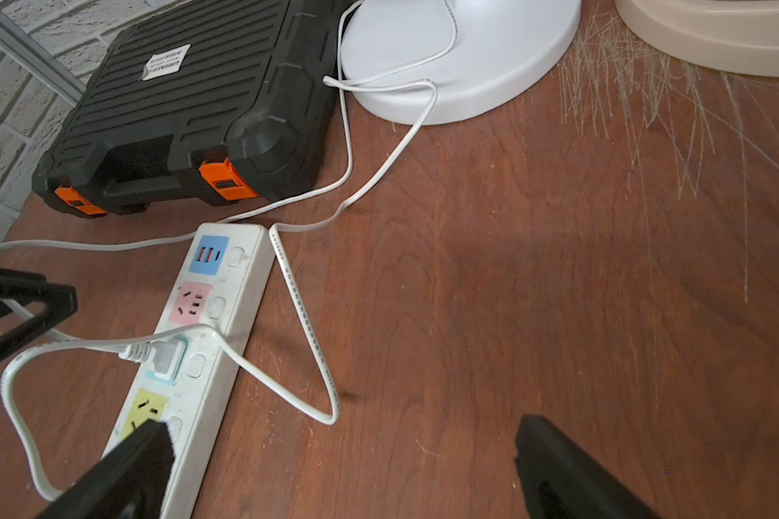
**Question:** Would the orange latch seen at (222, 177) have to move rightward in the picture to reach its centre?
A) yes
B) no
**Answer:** A

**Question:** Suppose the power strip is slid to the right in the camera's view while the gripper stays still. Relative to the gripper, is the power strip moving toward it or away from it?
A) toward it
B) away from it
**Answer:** A

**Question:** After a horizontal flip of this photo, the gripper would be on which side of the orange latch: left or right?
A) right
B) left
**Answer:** B

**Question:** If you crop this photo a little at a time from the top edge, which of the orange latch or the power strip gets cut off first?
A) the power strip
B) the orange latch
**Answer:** B

